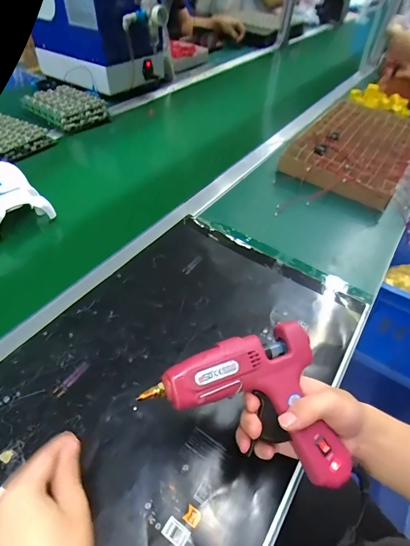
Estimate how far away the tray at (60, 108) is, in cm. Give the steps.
Endpoints: (22, 98), (108, 118)
True span: about 24.1 cm
Span in the image = sqrt((108 - 22)^2 + (118 - 98)^2) = 88 px
Focal length: about 330 px
Distance = focal length * true span / span in the image = 330 * 24.1 / 88 = 90.4 cm
